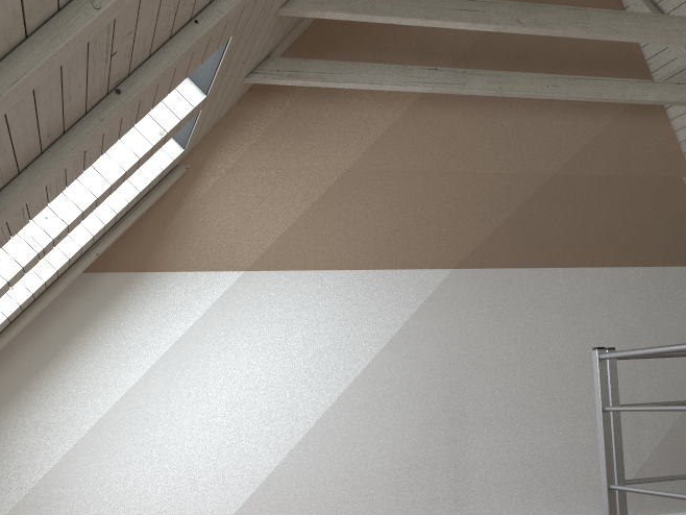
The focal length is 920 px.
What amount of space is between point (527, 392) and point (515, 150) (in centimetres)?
116

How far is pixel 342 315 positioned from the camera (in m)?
4.21

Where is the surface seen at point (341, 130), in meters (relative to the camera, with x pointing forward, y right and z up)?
(3.92, -0.01, 0.53)

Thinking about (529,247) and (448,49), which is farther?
(529,247)

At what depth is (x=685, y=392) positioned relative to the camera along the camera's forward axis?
465 centimetres

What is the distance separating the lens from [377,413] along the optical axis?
13.7 feet

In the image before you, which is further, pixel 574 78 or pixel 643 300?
pixel 643 300

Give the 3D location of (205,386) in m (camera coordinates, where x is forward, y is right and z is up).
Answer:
(3.98, -0.60, -0.56)

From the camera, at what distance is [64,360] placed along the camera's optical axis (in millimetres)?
3839

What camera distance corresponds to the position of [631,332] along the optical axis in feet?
15.1

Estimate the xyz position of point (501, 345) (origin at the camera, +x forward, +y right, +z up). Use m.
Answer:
(4.40, 0.77, -0.43)

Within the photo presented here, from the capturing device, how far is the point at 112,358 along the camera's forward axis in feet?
12.8

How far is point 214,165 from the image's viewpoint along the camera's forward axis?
3.85 m

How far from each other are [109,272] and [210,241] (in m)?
0.44

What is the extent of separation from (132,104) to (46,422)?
217 cm

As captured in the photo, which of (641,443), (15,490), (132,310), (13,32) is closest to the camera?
(13,32)

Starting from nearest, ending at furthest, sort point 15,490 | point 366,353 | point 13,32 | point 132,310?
point 13,32 → point 15,490 → point 132,310 → point 366,353

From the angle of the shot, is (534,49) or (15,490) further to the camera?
(534,49)

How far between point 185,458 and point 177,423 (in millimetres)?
151

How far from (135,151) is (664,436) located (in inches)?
121

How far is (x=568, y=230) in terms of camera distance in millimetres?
4467

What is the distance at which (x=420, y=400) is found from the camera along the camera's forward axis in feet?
13.9

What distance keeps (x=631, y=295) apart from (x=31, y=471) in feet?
9.77
